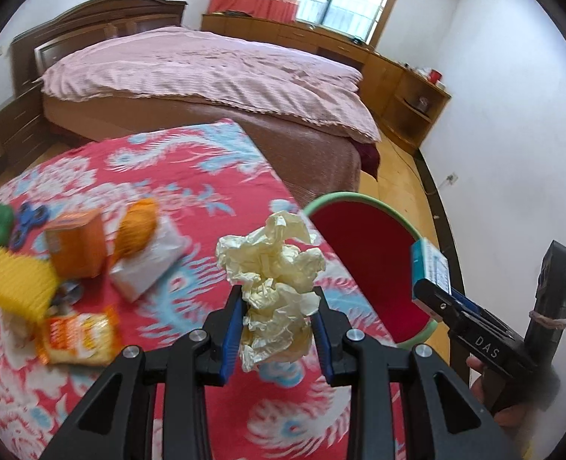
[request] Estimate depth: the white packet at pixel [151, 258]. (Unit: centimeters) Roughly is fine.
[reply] Seen from the camera, the white packet at pixel [151, 258] lies at a depth of 16 centimeters.
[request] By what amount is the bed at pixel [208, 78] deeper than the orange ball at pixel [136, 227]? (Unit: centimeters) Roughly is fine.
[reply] The extra depth of the bed at pixel [208, 78] over the orange ball at pixel [136, 227] is 51 centimeters.
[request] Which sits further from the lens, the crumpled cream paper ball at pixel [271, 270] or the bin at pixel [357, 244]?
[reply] Depth comparison of the bin at pixel [357, 244] and the crumpled cream paper ball at pixel [271, 270]: the farther is the bin.
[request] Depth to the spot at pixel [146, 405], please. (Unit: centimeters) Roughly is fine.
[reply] The spot at pixel [146, 405] appears at a camera distance of 5 centimeters.
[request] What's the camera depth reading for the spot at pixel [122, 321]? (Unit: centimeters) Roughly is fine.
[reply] Measured from the camera, the spot at pixel [122, 321] is 14 centimeters away.
